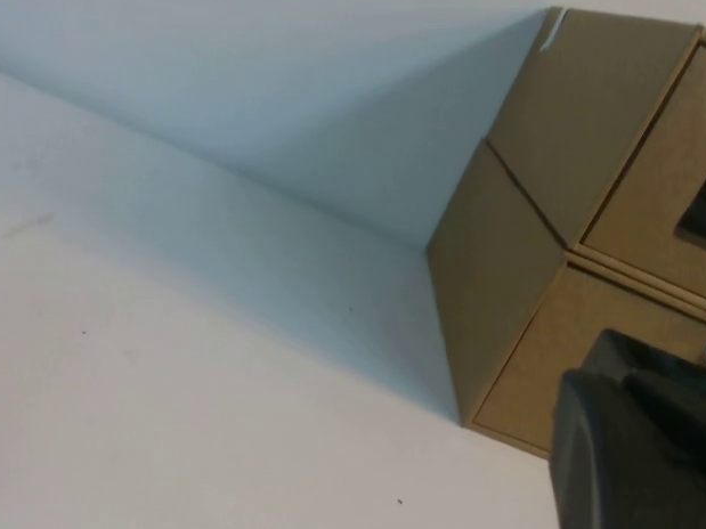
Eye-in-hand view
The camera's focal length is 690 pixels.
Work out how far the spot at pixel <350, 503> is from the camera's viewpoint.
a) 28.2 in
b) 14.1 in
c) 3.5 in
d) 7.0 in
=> b
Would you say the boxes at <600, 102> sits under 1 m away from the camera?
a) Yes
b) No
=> a
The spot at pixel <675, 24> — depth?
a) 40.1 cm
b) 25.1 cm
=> a
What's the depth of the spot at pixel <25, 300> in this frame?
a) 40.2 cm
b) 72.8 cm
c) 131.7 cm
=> a
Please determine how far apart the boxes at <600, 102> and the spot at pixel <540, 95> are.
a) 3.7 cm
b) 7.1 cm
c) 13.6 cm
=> c
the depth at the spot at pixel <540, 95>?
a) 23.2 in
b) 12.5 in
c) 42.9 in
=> a
